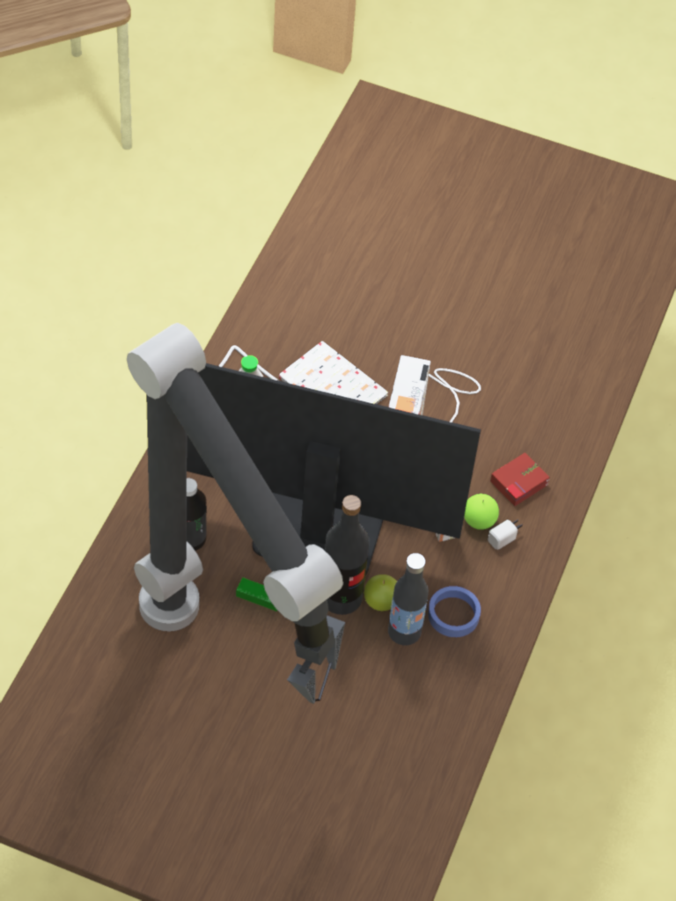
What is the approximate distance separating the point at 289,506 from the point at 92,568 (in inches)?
15.07

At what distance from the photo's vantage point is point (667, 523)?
4.590 m

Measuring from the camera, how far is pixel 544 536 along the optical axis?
145.12 inches

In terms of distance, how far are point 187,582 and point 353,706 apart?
361mm

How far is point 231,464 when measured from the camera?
2949 mm

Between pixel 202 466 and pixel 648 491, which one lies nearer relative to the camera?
pixel 202 466

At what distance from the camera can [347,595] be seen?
3.507 meters

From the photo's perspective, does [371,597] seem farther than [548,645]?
No

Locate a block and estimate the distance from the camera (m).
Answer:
(253, 593), 3.549 m

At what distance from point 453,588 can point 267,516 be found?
2.353 ft

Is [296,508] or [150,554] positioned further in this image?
[296,508]

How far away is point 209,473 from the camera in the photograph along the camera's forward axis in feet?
11.809

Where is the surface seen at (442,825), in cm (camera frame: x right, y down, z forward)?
(17.6, 63.2, 332.6)

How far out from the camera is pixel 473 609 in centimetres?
357.5

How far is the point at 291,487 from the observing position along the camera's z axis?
11.696 feet

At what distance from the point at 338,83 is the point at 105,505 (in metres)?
1.519

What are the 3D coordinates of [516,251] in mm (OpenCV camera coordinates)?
(370, -414, 4105)

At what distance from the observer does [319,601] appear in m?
2.969
